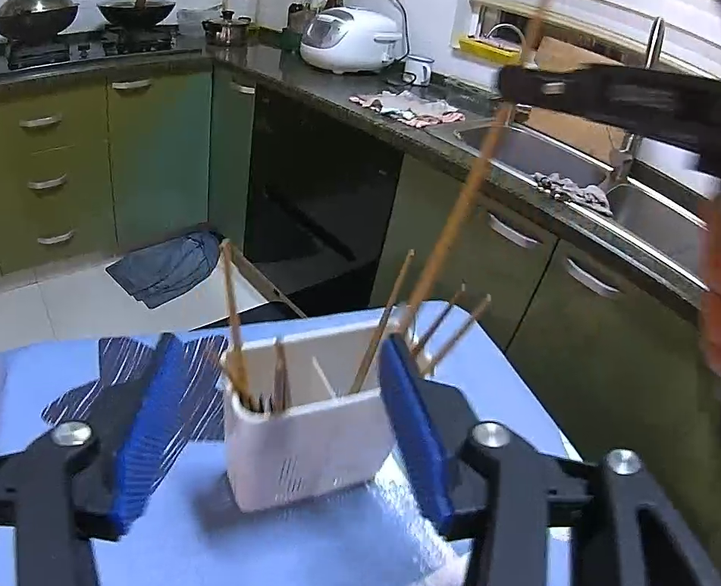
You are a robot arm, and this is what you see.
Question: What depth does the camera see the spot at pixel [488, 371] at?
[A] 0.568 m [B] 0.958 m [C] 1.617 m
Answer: [A]

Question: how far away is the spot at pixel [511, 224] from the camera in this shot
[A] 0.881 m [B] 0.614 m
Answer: [A]

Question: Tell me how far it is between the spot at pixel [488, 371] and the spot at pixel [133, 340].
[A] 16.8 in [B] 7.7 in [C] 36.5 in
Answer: [A]

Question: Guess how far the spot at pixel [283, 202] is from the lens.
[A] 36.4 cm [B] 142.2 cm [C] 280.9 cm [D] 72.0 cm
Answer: [B]

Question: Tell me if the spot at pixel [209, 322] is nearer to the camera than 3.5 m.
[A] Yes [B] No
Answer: [A]

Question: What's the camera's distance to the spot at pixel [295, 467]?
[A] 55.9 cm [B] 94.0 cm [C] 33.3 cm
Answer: [C]

